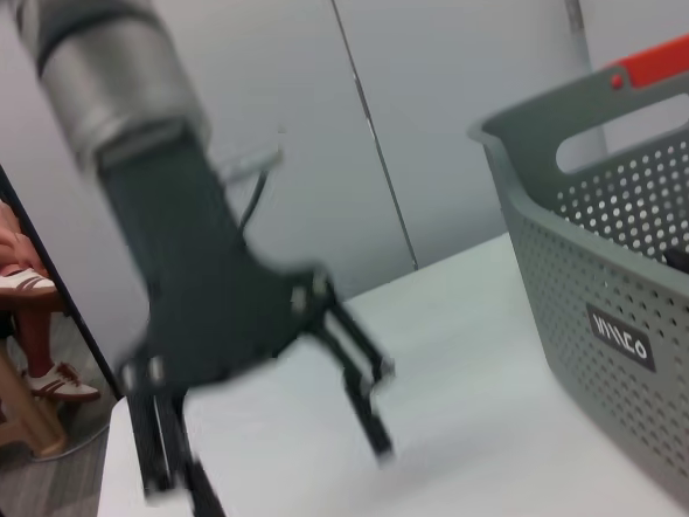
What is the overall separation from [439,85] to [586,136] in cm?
18.5

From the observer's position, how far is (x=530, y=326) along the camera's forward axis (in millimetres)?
590

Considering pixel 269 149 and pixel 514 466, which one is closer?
pixel 514 466

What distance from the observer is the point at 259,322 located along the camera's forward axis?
0.369 meters

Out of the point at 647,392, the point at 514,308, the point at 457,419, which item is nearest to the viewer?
the point at 647,392

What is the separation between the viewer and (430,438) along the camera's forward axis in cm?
50.2

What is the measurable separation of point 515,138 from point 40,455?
7.323 feet

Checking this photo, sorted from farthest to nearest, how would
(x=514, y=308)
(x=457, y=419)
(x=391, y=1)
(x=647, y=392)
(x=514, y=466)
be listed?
(x=391, y=1)
(x=514, y=308)
(x=457, y=419)
(x=514, y=466)
(x=647, y=392)

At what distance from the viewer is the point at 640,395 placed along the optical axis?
14.23 inches

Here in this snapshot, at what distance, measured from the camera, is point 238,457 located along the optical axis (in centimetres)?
56.2

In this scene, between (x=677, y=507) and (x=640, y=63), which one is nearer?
(x=677, y=507)

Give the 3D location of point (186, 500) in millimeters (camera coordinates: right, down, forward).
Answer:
(-119, 181, 536)

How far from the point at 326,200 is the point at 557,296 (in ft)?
1.428

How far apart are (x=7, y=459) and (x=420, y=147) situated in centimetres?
214.5

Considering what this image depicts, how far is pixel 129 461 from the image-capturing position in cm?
61.6

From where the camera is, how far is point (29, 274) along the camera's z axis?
2090 millimetres

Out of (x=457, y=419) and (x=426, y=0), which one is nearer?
(x=457, y=419)

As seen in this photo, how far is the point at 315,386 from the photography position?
623 millimetres

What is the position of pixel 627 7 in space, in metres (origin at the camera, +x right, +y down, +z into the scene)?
(0.272, -0.240, 0.683)

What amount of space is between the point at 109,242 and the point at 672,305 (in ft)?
2.155

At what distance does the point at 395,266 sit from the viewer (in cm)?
85.9

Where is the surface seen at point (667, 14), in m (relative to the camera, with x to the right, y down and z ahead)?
(0.290, -0.219, 0.638)

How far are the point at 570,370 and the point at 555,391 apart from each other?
0.179 feet
